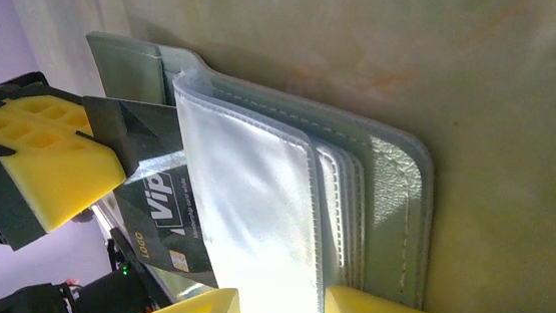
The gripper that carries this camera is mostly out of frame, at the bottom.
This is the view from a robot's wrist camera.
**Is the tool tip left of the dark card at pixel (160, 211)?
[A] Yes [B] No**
[B]

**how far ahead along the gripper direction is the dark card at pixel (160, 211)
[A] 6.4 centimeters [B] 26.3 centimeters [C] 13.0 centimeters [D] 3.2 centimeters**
[A]

